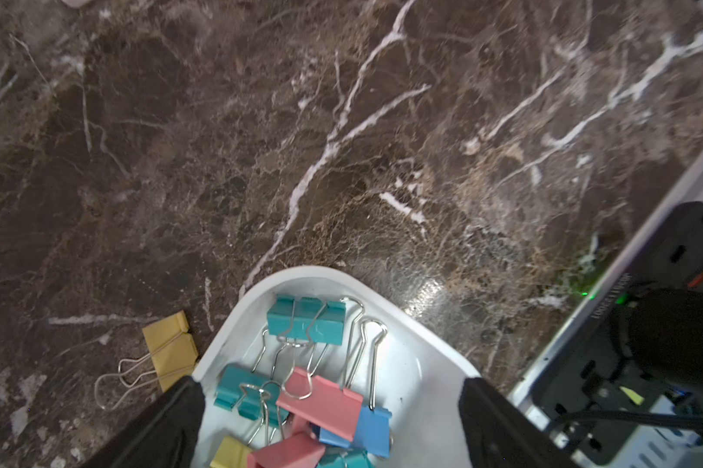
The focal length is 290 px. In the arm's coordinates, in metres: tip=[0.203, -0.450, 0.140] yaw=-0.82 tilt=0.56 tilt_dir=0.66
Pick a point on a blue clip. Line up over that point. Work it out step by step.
Blue clip: pixel (292, 315)
Where the gripper would land: (323, 323)
Gap right in the picture ≈ -0.020 m
Gap up in the picture ≈ 0.005 m
Picture right, in the arm's axes = (cos(yaw), sin(yaw)) = (cos(-0.82), sin(-0.82)) = (0.682, -0.731)
Picture up, in the arm's axes = (-sin(yaw), cos(yaw)) = (0.731, 0.682)
Move = gap right · picture right + gap up · picture up = -0.020 · (0.682, -0.731) + 0.005 · (0.731, 0.682) = (-0.010, 0.018) m
Goal = tip + move = (0.203, -0.450) + (-0.010, 0.018) = (0.193, -0.432) m
Distance to move = √((-0.010)² + 0.018²) = 0.021 m
Lined up already (within 0.02 m)? 0.021 ≥ 0.02, so no
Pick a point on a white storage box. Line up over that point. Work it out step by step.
White storage box: pixel (423, 369)
Where the gripper would land: (323, 323)
Gap right in the picture ≈ 0.075 m
Gap up in the picture ≈ -0.037 m
Picture right, in the arm's axes = (cos(yaw), sin(yaw)) = (cos(-0.82), sin(-0.82)) = (0.682, -0.731)
Picture up, in the arm's axes = (-sin(yaw), cos(yaw)) = (0.731, 0.682)
Move = gap right · picture right + gap up · picture up = 0.075 · (0.682, -0.731) + (-0.037) · (0.731, 0.682) = (0.024, -0.080) m
Goal = tip + move = (0.203, -0.450) + (0.024, -0.080) = (0.227, -0.530) m
Distance to move = √(0.024² + (-0.080)²) = 0.084 m
Lined up already (within 0.02 m)? 0.084 ≥ 0.02, so no
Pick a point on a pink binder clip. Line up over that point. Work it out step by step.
Pink binder clip: pixel (330, 405)
Where the gripper would land: (323, 323)
Gap right in the picture ≈ 0.004 m
Gap up in the picture ≈ -0.047 m
Picture right, in the arm's axes = (cos(yaw), sin(yaw)) = (cos(-0.82), sin(-0.82)) = (0.682, -0.731)
Picture up, in the arm's axes = (-sin(yaw), cos(yaw)) = (0.731, 0.682)
Move = gap right · picture right + gap up · picture up = 0.004 · (0.682, -0.731) + (-0.047) · (0.731, 0.682) = (-0.032, -0.035) m
Goal = tip + move = (0.203, -0.450) + (-0.032, -0.035) = (0.171, -0.485) m
Distance to move = √((-0.032)² + (-0.035)²) = 0.047 m
Lined up already (within 0.02 m)? 0.047 ≥ 0.02, so no
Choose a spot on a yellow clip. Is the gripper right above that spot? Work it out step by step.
Yellow clip: pixel (229, 465)
Where the gripper would land: (323, 323)
Gap right in the picture ≈ -0.062 m
Gap up in the picture ≈ -0.088 m
Picture right, in the arm's axes = (cos(yaw), sin(yaw)) = (cos(-0.82), sin(-0.82)) = (0.682, -0.731)
Picture up, in the arm's axes = (-sin(yaw), cos(yaw)) = (0.731, 0.682)
Move = gap right · picture right + gap up · picture up = -0.062 · (0.682, -0.731) + (-0.088) · (0.731, 0.682) = (-0.107, -0.015) m
Goal = tip + move = (0.203, -0.450) + (-0.107, -0.015) = (0.096, -0.465) m
Distance to move = √((-0.107)² + (-0.015)²) = 0.108 m
Lined up (within 0.02 m)? 0.108 ≥ 0.02, so no
